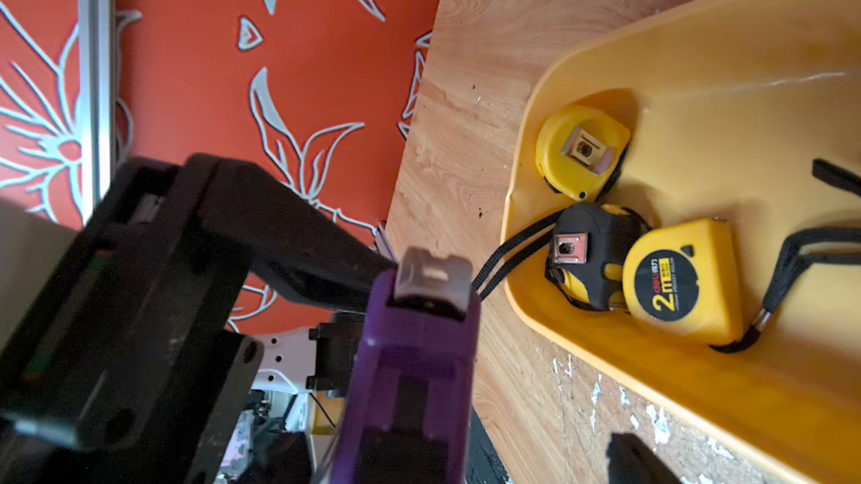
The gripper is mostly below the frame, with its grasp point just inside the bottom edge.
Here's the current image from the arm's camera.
Which way is the storage box at <828, 90>, left or right of the gripper jaws?

right

camera to the storage box at <828, 90> distance pls
Answer in millimetres.

181

To aim at the storage box at <828, 90>, must I shift up or down in what my camera sees?

up

